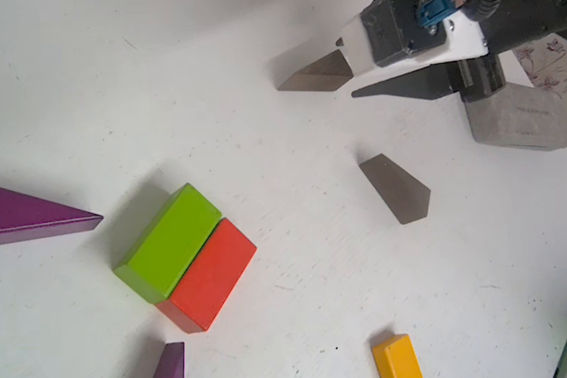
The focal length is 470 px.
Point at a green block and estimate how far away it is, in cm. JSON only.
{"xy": [157, 261], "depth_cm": 26.5}
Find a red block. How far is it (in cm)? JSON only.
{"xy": [218, 267], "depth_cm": 28.4}
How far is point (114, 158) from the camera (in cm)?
30.0
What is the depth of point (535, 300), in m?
0.492
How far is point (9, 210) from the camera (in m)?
0.234
